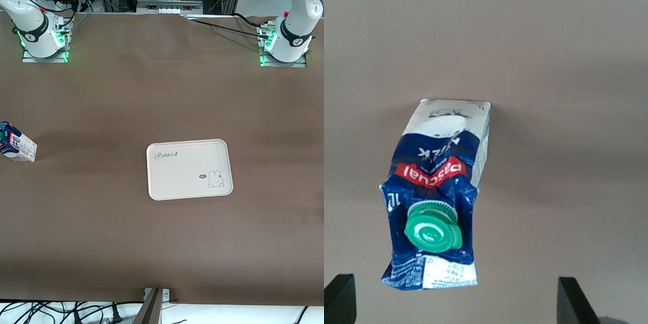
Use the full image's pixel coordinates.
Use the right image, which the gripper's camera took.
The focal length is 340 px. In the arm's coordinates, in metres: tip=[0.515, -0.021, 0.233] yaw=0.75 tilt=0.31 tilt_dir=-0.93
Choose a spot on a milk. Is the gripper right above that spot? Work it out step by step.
Milk: pixel (434, 213)
Going straight down, the gripper lands at: (466, 224)
Error right in the picture ~ -0.017 m
Error up in the picture ~ 0.012 m
Picture right, in the arm's axes = (cos(yaw), sin(yaw)) = (cos(0.75), sin(0.75)) = (0.732, 0.682)
Picture up, in the arm's axes = (-sin(yaw), cos(yaw)) = (-0.682, 0.732)
Move = error right * picture right + error up * picture up = -0.017 * (0.732, 0.682) + 0.012 * (-0.682, 0.732) = (-0.021, -0.003) m
New position = tip + move = (0.515, -0.021) + (-0.021, -0.003) = (0.494, -0.024) m
Distance to move = sqrt((-0.021)**2 + (-0.003)**2) = 0.021 m
Lined up (within 0.02 m)? 0.021 >= 0.02, so no
